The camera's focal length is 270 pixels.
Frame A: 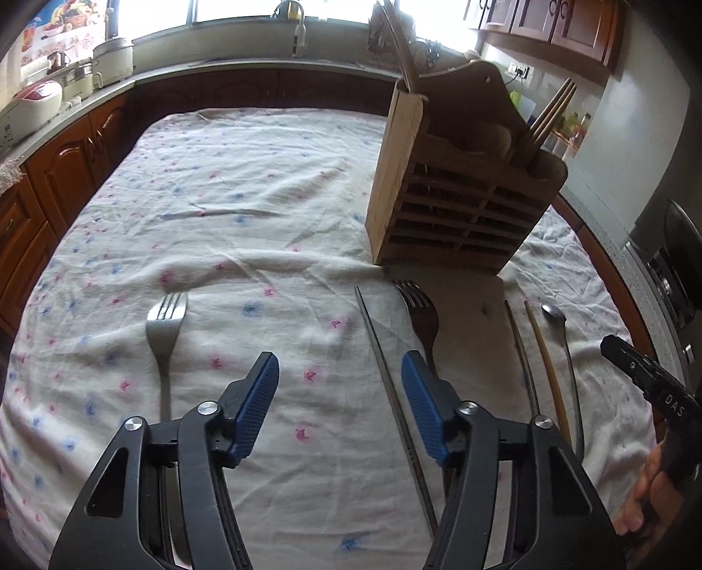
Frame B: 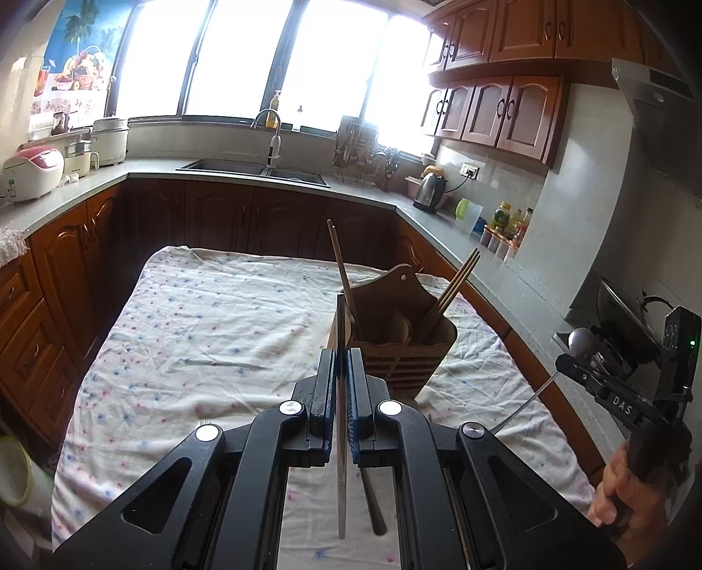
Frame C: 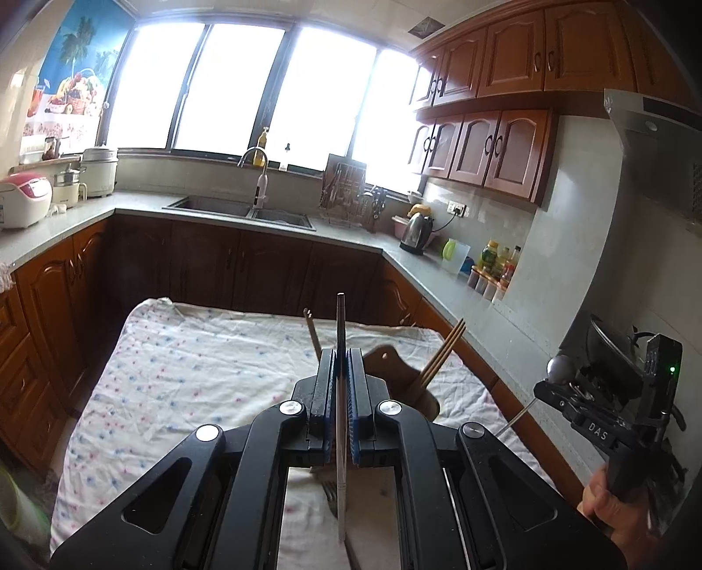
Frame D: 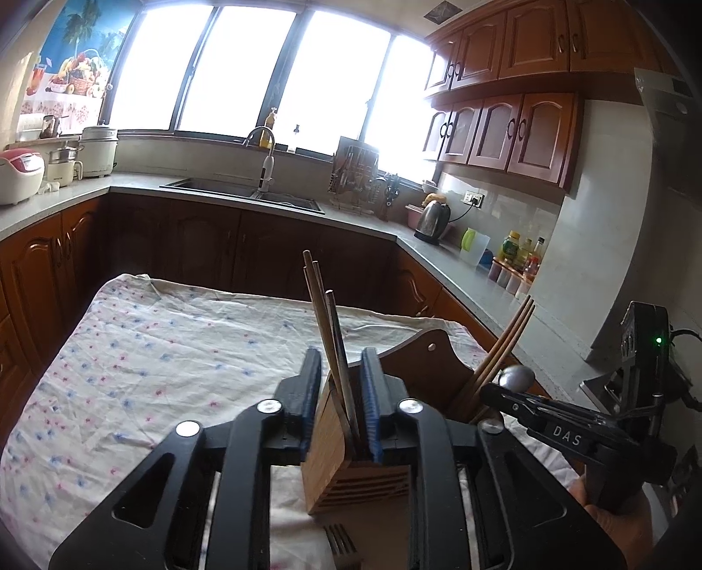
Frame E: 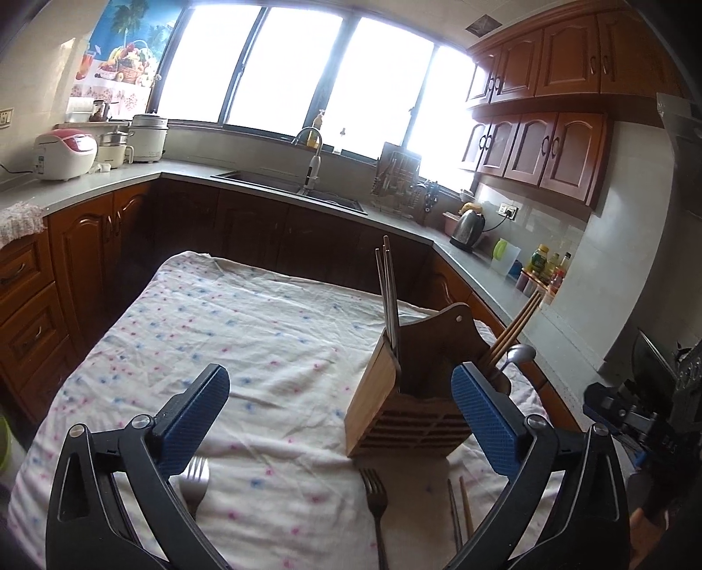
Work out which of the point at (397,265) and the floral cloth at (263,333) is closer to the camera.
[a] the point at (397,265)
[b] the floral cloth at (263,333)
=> [b]
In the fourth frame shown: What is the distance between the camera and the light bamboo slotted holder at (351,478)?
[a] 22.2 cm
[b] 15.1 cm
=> [b]
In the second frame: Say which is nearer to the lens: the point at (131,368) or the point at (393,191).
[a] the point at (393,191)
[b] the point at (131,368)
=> [b]
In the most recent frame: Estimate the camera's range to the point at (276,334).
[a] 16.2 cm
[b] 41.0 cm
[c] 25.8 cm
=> [b]
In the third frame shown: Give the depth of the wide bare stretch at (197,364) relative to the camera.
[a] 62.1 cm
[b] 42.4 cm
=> [b]
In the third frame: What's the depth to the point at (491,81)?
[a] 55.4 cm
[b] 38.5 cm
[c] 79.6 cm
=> [c]
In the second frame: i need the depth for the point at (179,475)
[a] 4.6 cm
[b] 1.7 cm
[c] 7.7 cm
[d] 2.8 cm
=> [a]
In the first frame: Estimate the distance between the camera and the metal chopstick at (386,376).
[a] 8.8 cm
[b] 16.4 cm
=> [b]
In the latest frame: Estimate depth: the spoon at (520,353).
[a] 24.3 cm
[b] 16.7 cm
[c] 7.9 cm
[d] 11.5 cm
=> [a]
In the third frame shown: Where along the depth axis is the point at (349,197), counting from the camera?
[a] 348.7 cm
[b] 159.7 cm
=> [b]
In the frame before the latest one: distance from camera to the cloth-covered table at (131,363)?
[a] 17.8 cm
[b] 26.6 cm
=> [b]
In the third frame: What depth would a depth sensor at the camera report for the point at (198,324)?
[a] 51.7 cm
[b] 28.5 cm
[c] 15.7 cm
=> [a]
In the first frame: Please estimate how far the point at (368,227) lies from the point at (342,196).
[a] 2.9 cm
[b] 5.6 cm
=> [b]
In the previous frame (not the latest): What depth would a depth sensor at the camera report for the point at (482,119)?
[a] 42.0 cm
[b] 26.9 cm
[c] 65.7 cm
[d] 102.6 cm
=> [d]
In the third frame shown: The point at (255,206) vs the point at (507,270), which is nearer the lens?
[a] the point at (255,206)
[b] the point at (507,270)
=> [b]
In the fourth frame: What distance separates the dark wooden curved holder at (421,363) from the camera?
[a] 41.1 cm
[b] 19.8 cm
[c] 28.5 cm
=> [b]
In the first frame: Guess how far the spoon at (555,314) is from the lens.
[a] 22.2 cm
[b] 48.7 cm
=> [a]
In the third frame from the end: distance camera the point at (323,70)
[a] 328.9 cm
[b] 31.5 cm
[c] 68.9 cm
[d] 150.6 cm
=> [d]
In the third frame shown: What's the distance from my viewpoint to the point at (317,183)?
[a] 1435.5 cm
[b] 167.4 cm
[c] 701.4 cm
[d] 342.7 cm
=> [b]
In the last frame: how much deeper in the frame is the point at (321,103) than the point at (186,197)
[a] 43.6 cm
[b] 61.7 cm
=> [a]
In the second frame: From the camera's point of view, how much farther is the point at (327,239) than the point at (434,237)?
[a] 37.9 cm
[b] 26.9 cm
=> [a]
